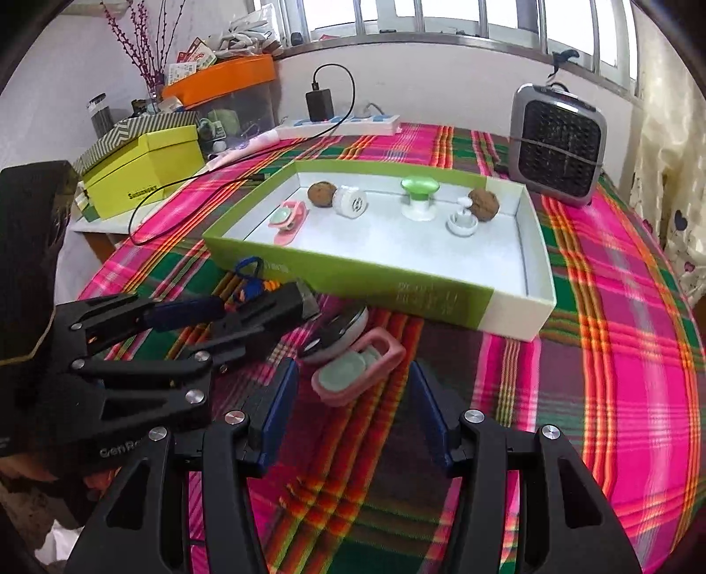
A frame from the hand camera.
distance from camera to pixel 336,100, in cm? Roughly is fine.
I'd say 54 centimetres.

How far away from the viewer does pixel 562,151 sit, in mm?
192 millimetres from the camera.

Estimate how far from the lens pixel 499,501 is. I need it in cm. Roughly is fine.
Roughly 4 centimetres.

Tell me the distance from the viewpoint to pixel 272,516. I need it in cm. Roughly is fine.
Depth: 9 centimetres.

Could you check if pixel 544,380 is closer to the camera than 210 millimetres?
yep

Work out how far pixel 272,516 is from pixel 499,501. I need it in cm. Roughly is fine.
About 10 centimetres.

